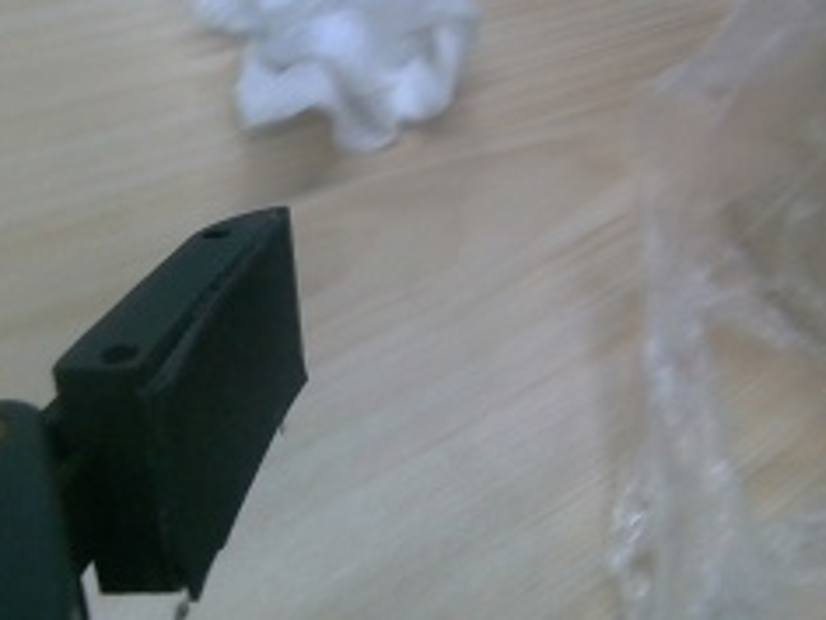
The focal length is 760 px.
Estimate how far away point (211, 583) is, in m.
0.15
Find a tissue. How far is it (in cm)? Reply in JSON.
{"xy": [341, 40], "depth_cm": 22.1}
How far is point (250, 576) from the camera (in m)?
0.16
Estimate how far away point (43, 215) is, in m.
0.20
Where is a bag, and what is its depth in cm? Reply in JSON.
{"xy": [789, 257], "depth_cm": 21.6}
